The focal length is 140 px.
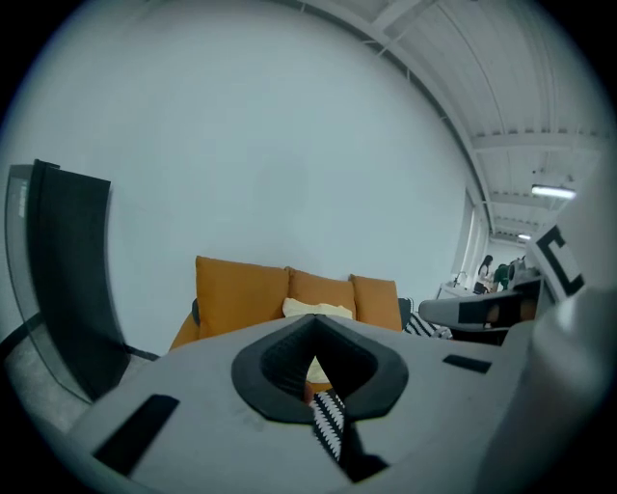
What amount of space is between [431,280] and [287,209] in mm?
1687

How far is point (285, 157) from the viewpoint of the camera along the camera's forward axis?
0.585 metres

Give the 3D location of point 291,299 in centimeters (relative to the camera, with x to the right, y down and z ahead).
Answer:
(-7.9, 21.2, 54.1)

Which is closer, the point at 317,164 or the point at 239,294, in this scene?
the point at 239,294

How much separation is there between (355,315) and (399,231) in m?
0.662

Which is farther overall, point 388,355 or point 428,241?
point 428,241

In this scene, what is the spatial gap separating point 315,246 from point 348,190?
0.344m

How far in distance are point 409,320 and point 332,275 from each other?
0.928 metres

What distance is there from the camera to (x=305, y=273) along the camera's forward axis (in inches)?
25.84

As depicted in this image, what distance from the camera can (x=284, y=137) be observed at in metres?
0.562

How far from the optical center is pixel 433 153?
100.5 centimetres

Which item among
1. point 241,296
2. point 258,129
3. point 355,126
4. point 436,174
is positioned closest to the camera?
point 241,296

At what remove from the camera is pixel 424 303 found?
13.8 centimetres

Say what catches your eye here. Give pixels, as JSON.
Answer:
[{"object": "cream garment", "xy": [316, 310]}]

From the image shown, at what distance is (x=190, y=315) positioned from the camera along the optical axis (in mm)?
491

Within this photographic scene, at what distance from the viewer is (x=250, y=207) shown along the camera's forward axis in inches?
22.59

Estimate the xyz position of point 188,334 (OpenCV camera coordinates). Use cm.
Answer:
(-46.5, 33.6, 39.6)

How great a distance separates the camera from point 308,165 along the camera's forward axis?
0.629 meters
